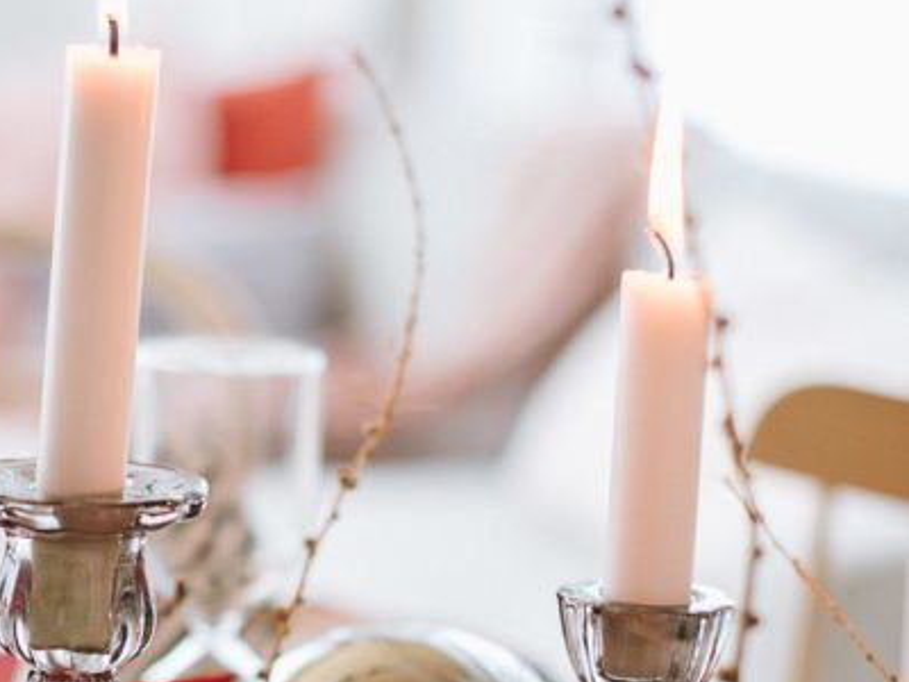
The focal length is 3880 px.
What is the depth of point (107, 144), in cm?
93.6
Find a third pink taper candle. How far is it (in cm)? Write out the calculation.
Location: (657, 403)
Edges: (648, 603), (673, 114)
Size in pixels = √((673 − 648)² + (603 − 114)²) = 490 px
Real size ≈ 12.1 cm
Depth = focal length × real size ÷ size in pixels = 3880 × 12.1 ÷ 490 = 95.8 cm
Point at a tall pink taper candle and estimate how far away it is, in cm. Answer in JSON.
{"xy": [98, 239], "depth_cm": 94.1}
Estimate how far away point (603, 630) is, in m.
0.960
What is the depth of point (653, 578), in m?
0.959
